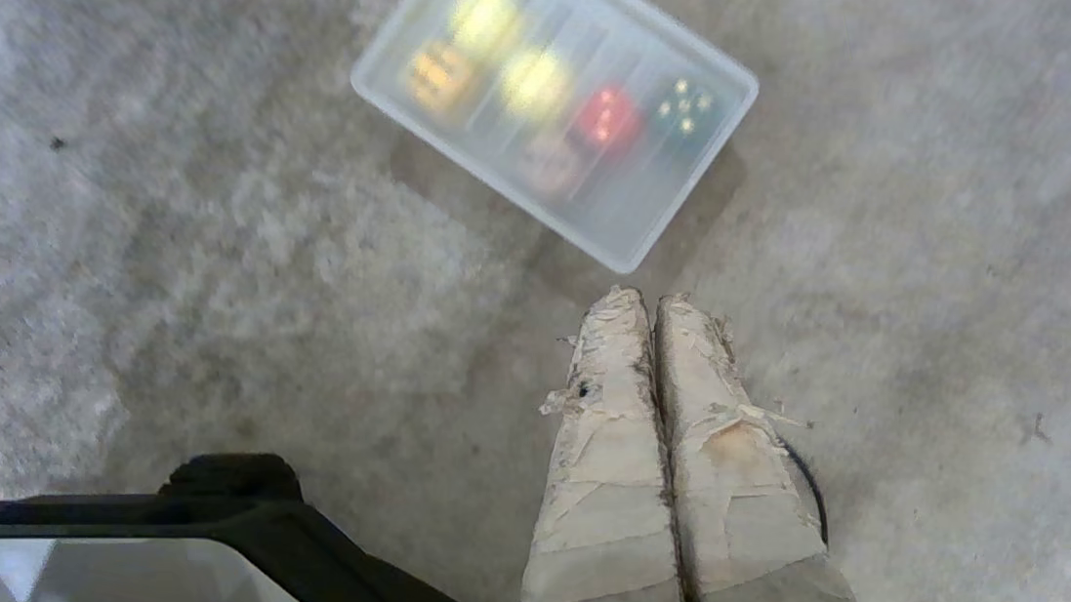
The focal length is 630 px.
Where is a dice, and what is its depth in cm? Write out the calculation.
Position in the image: (608, 118)
Opposite edges: (590, 146), (629, 97)
Size in pixels = √((629 − 590)² + (146 − 97)²) = 63 px
Real size ≈ 4.9 cm
Distance from the camera = focal length × real size / size in pixels = 630 × 4.9 / 63 = 49.0 cm
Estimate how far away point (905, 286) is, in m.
0.541
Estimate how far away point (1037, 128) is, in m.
0.533
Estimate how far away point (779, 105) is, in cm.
54.3
